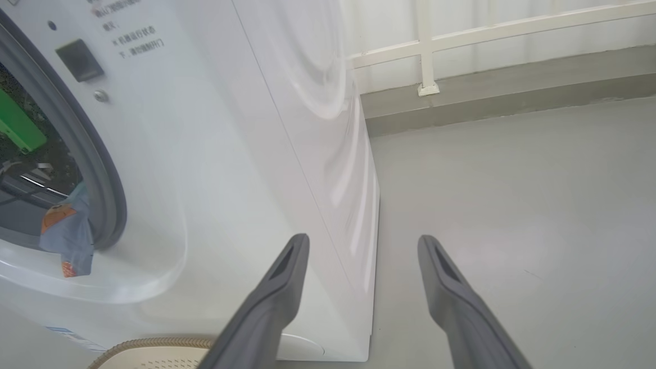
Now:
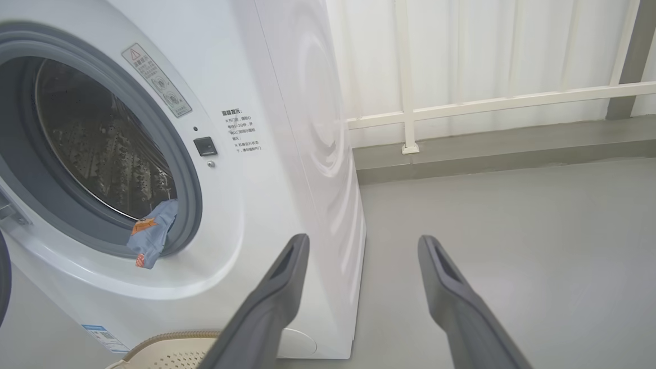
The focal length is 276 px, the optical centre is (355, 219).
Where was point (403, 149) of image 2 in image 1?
[420, 90]
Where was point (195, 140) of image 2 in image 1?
[60, 51]
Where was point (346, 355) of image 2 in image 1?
[362, 357]
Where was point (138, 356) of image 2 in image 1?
[104, 368]
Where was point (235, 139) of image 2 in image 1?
[109, 29]
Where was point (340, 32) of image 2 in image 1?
out of view
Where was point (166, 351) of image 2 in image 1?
[138, 359]
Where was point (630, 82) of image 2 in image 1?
out of view
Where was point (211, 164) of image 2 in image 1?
[101, 96]
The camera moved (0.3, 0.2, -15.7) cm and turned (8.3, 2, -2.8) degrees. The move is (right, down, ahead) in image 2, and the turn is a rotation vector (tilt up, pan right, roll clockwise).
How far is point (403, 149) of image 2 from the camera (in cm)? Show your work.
In image 1: (420, 90)
Lens distortion: small
Corrected for the turn = (420, 90) rotated by (-8.3, -2, 2.8) degrees = (412, 140)
Shift in x = 412 - 403 = 9 px, too small to triangulate
Depth ≈ 126.9 cm
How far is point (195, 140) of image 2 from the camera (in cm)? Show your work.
In image 1: (60, 51)
Lens distortion: too large to triangulate
Depth ≈ 33.0 cm
